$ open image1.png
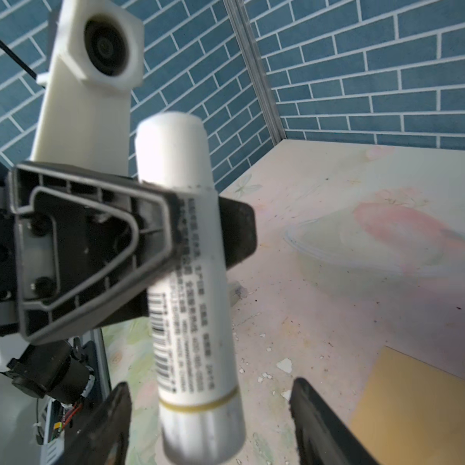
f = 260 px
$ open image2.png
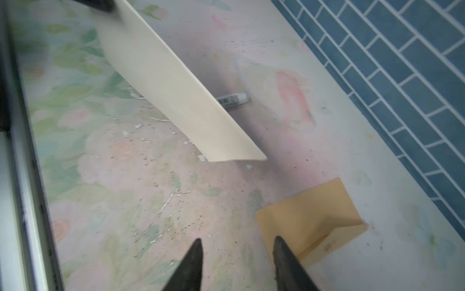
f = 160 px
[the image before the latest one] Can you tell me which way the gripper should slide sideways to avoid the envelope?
Left.
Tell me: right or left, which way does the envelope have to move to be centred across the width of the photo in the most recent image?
Left.
